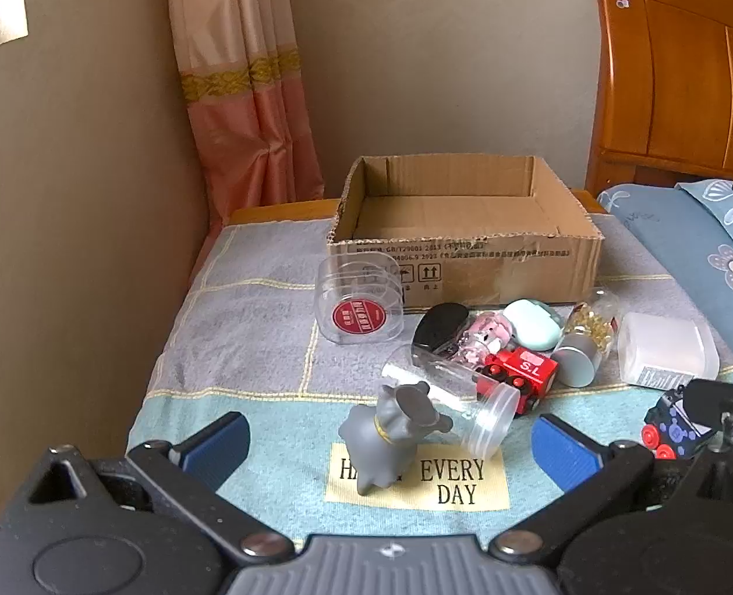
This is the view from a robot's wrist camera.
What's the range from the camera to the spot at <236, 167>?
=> I'd estimate 83.2 cm.
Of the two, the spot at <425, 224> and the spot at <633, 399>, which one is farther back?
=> Farther: the spot at <425, 224>
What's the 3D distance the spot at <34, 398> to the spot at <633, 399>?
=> About 65.3 cm, straight-line.
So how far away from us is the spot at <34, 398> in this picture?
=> 41.9 cm or so.
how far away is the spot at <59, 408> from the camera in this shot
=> Approximately 46.4 cm.
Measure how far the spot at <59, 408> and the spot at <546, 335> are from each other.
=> That's roughly 59.2 cm.
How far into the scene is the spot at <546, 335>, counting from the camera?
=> Depth: 34.5 cm.
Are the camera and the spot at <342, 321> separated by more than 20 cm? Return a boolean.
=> True
